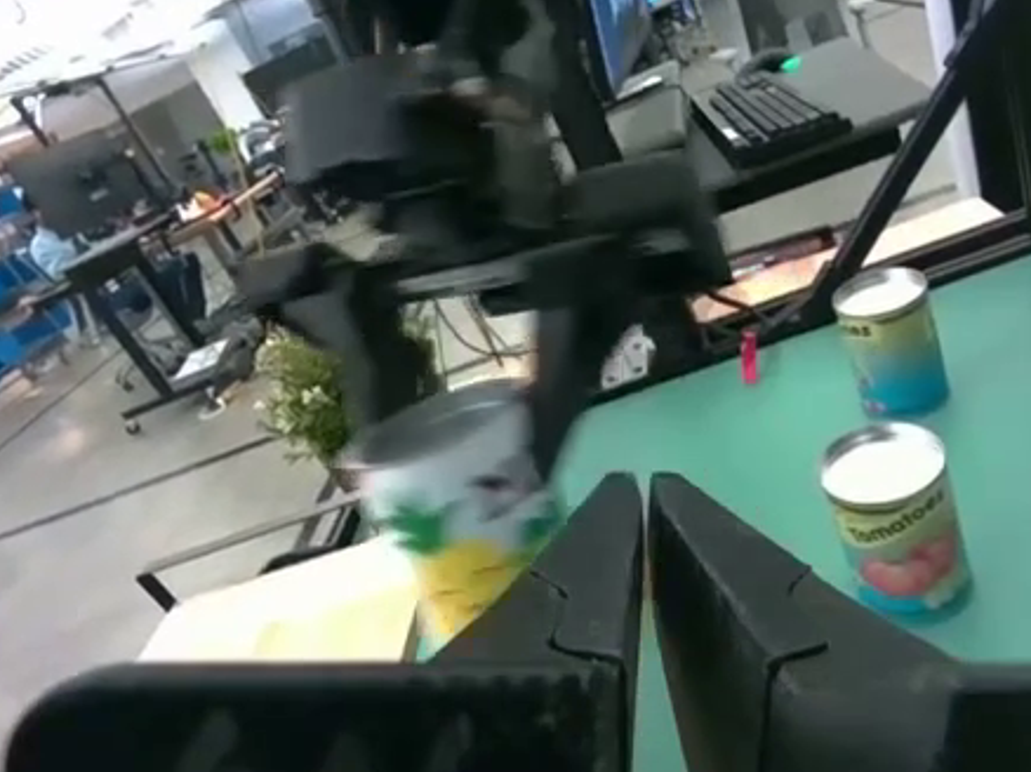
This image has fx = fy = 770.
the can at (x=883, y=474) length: 10.8 centimeters
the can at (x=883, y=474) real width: 6.2 centimeters
